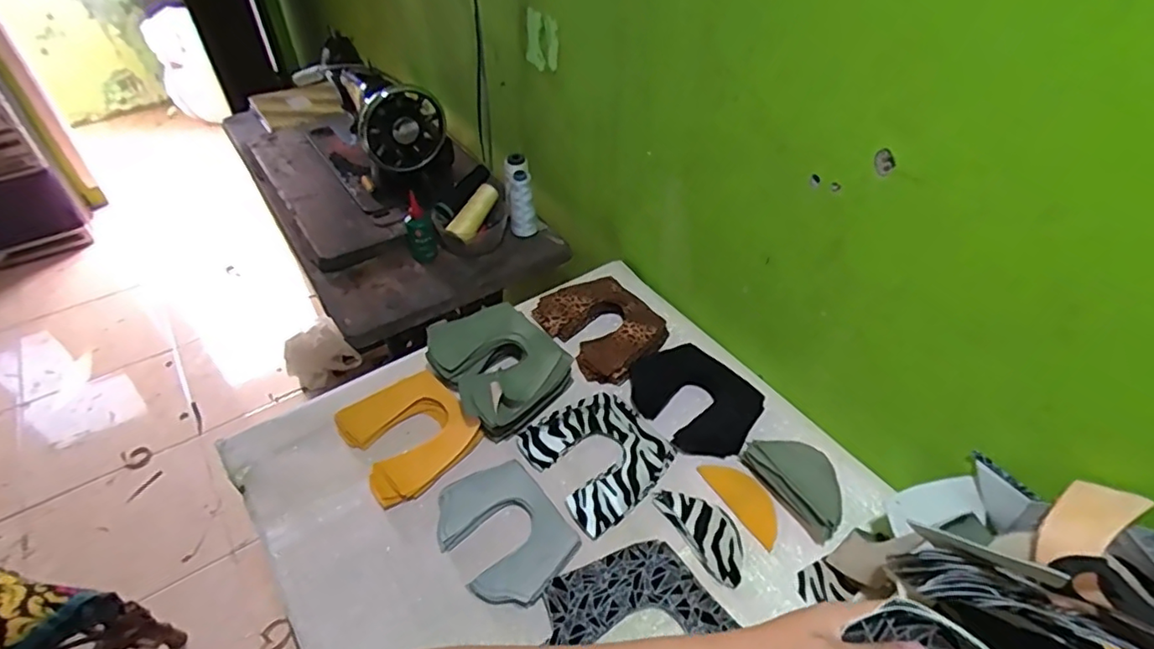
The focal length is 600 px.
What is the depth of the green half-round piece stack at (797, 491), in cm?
66.1
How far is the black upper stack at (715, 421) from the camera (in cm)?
75.2
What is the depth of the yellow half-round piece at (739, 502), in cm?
66.9
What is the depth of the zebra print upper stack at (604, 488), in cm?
70.2
